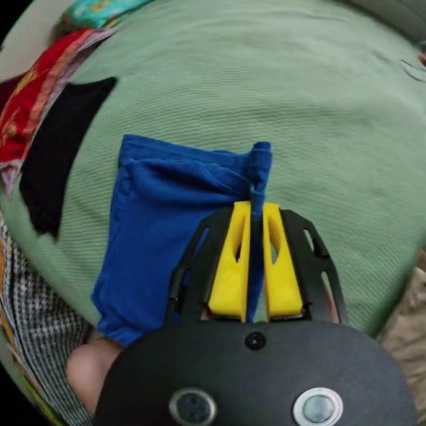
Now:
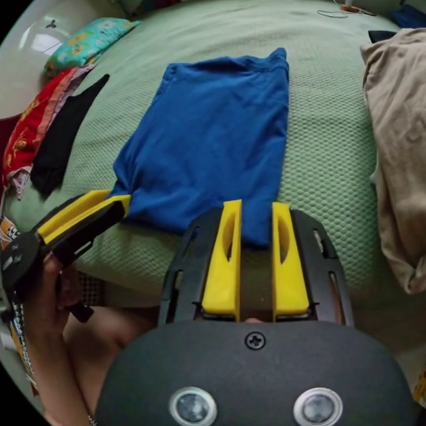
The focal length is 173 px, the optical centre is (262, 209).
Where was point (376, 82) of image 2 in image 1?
[411, 313]
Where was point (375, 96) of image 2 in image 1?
[398, 330]
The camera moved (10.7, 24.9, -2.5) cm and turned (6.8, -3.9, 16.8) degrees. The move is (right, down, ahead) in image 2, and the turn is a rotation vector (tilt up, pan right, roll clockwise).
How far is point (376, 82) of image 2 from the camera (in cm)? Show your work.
Match in image 1: (411, 313)
Lens distortion: too large to triangulate
Depth by eye: about 15.3 cm
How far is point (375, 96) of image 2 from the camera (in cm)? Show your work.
Match in image 1: (398, 330)
Lens distortion: too large to triangulate
Depth by eye: about 15.0 cm
